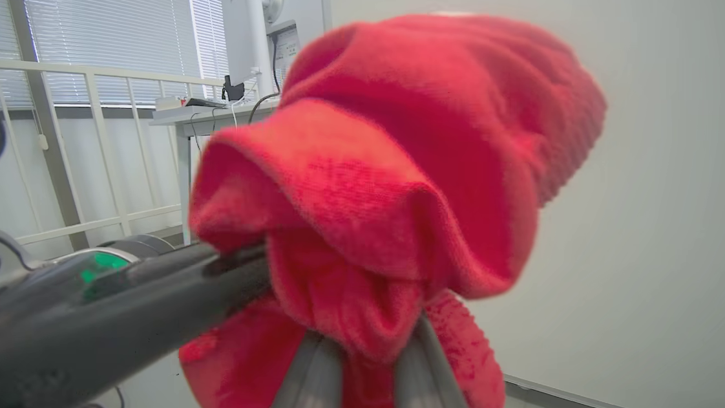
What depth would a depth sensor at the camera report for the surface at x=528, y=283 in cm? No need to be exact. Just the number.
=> 67
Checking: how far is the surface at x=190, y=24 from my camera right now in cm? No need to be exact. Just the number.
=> 149
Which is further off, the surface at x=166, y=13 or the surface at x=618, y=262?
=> surface at x=166, y=13
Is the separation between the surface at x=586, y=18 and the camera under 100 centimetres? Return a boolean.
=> True
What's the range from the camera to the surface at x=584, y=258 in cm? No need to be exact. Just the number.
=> 60
